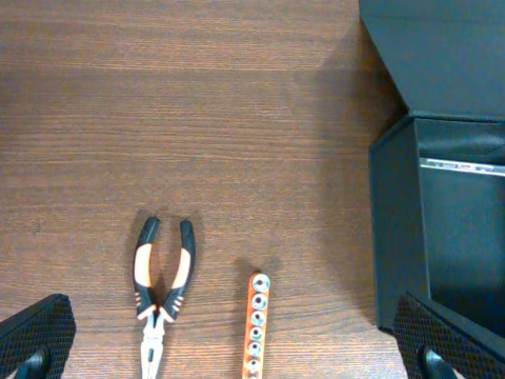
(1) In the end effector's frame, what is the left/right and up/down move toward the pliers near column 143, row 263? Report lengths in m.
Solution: left: 0.084 m, then down: 0.123 m
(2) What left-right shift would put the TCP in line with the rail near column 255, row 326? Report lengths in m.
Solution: right: 0.017 m
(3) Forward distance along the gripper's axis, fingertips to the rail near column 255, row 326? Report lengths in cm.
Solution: approx. 14.6 cm
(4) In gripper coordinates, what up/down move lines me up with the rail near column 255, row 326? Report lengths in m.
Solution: down: 0.168 m
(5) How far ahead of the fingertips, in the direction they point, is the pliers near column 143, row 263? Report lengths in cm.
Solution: approx. 17.6 cm
